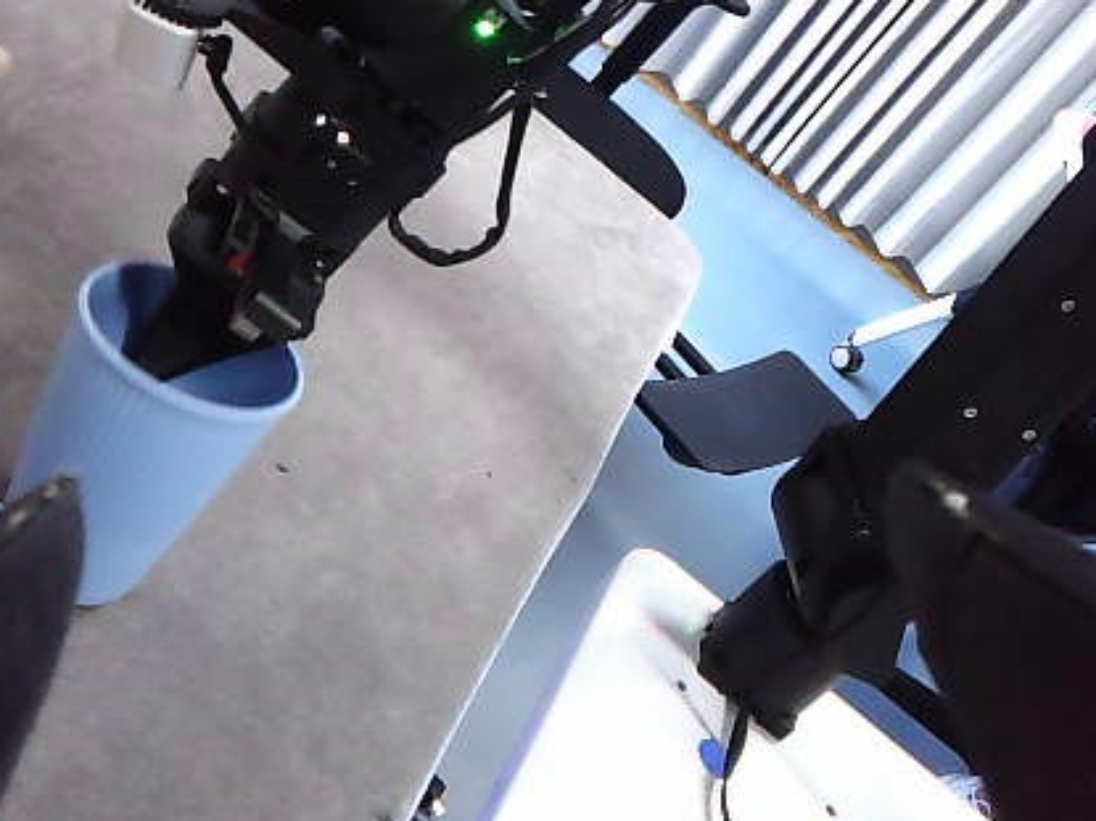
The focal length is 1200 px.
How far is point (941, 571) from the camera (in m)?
0.12
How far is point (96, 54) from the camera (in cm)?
71.7
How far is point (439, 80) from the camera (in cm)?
37.1
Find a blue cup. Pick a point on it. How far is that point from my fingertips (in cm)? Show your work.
Where the fingertips would meet: pixel (489, 510), depth ≈ 13.3 cm
Blue cup: pixel (149, 444), depth ≈ 38.6 cm
Ahead = object depth - fingertip depth = 38.6 - 13.3 = 25.3 cm
Right of the fingertips ≈ -10.9 cm
Down from the fingertips ≈ 3.0 cm
Distance = sqrt(ahead^2 + right^2 + down^2) = sqrt(25.3^2 + (-10.9)^2 + 3.0^2) = 27.7 cm
